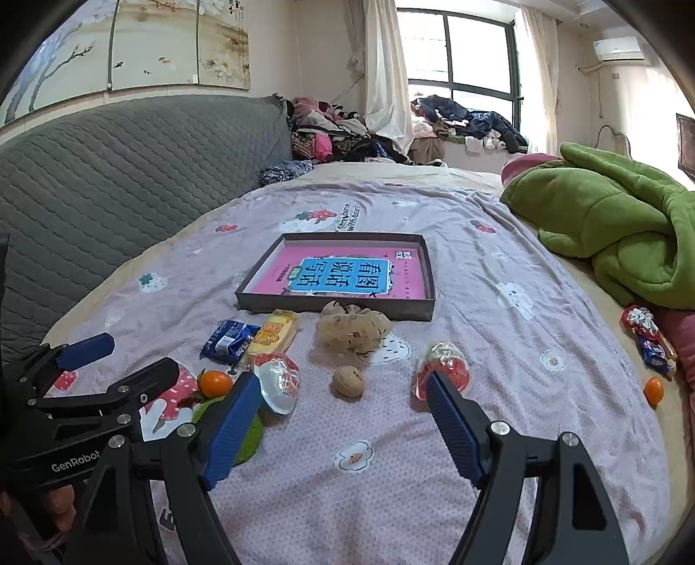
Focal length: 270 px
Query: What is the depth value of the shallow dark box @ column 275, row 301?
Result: 39.1 cm.
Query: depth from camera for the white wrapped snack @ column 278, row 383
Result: 22.7 cm.
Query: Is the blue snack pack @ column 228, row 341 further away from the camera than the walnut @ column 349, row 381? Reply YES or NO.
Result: YES.
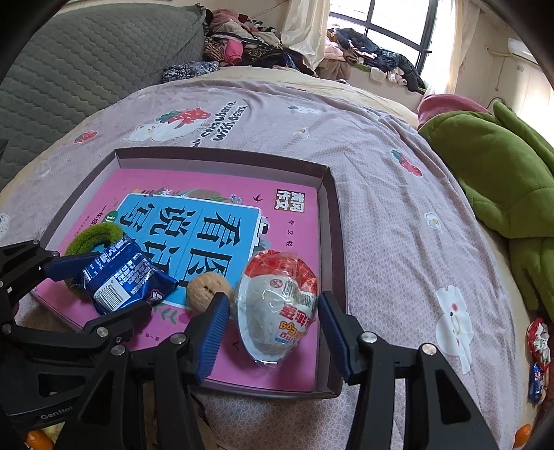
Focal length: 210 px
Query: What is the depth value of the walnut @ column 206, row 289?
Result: 13.1 cm.
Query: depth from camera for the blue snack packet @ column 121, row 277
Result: 12.4 cm.
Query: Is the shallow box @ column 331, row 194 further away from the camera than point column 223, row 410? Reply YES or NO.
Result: YES.
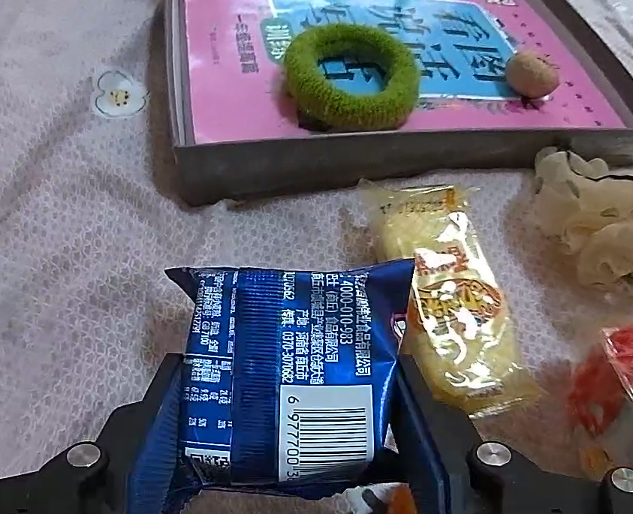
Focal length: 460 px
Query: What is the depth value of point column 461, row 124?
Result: 24.0 cm.
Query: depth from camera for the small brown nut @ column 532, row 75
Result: 24.5 cm.
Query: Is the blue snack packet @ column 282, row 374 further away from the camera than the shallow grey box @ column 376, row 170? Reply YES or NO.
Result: NO.
